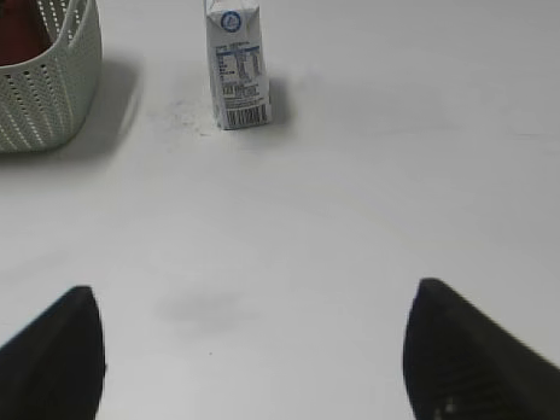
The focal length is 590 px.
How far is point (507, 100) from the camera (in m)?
0.47
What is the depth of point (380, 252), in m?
0.39
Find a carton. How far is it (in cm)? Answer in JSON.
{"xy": [235, 46], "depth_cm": 41.3}
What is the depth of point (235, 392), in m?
0.33
